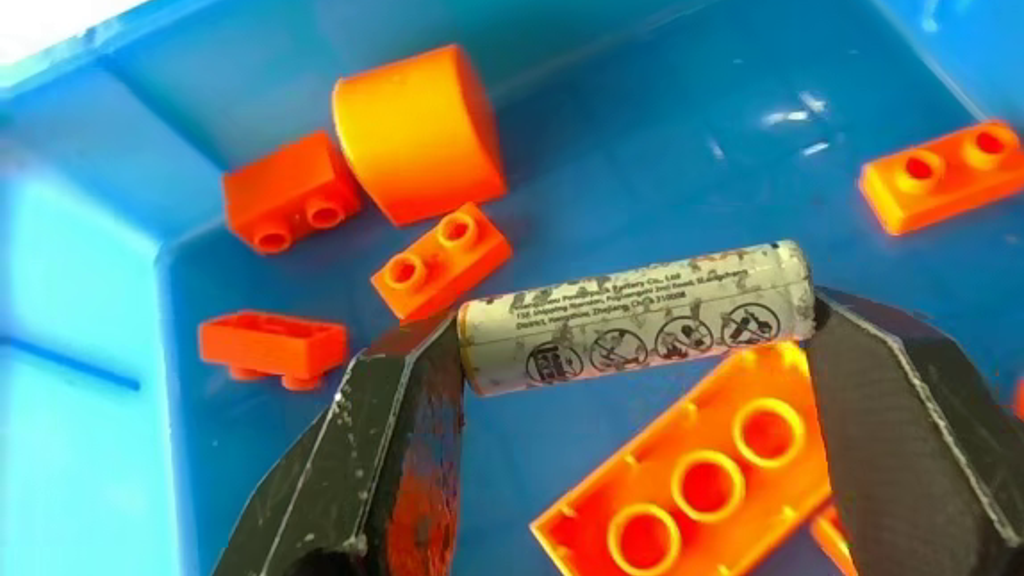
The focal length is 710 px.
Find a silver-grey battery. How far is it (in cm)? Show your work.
Location: (635, 320)
Endpoints: (463, 351), (812, 286)
Span in the image = √((812 - 463)² + (351 - 286)²) = 355 px
Physical span ≈ 4.7 cm
Distance = focal length · physical span / span in the image = 710 · 4.7 / 355 = 9.4 cm
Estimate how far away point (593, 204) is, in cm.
17.3
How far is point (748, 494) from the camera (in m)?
0.125
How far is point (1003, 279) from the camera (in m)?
0.143
